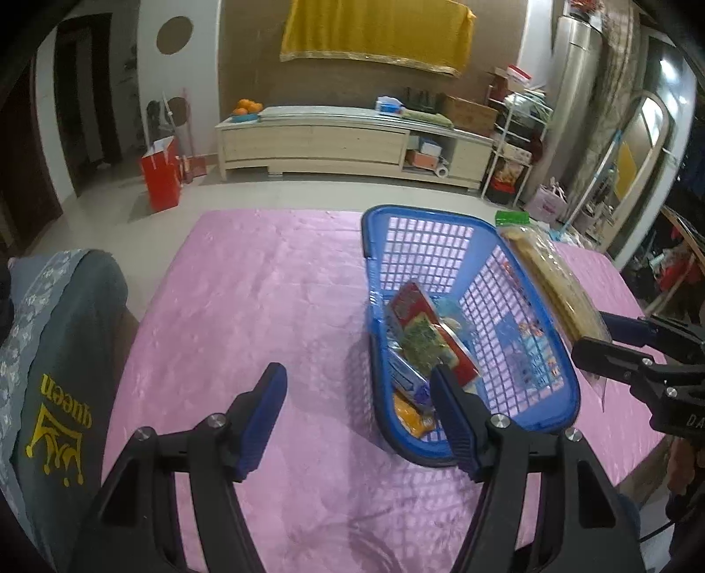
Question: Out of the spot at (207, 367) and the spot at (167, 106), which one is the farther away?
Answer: The spot at (167, 106) is more distant.

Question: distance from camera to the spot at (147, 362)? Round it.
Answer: Estimated at 26 centimeters.

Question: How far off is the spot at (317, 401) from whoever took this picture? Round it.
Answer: Approximately 26 centimeters.

